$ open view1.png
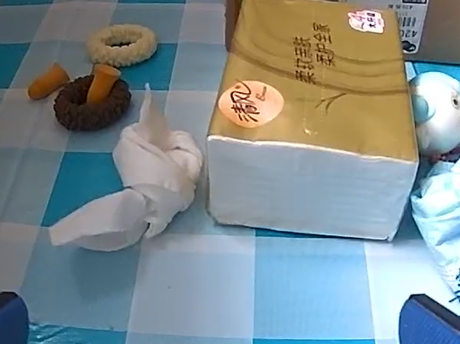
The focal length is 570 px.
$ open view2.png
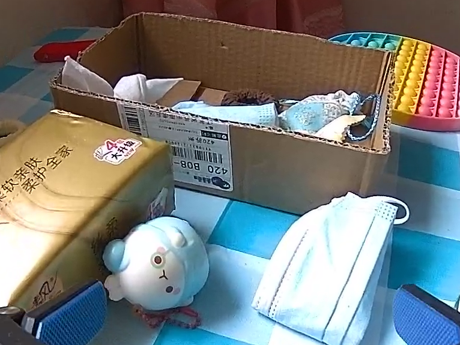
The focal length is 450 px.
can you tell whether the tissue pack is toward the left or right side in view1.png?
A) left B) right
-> B
